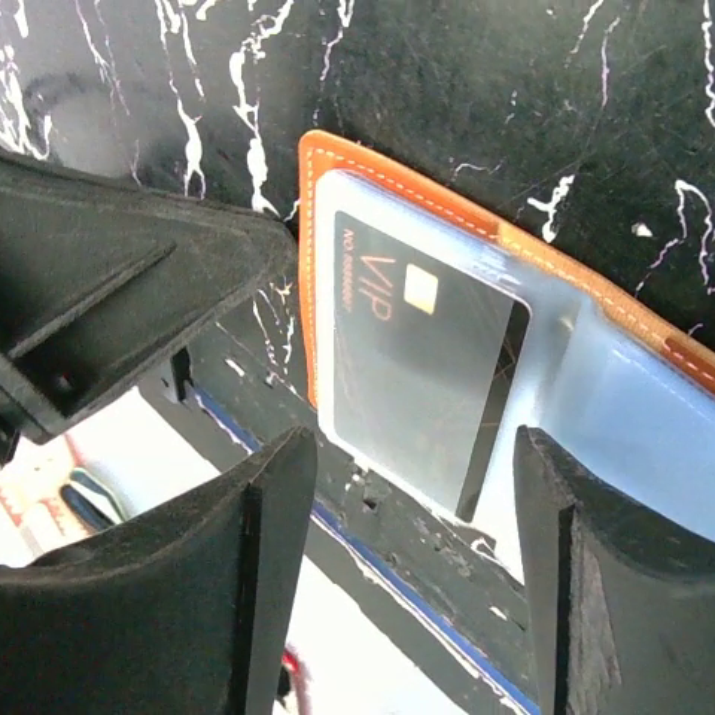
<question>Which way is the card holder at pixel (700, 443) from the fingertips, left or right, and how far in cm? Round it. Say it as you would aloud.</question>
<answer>right six centimetres</answer>
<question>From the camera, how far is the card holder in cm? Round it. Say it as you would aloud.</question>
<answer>twelve centimetres</answer>
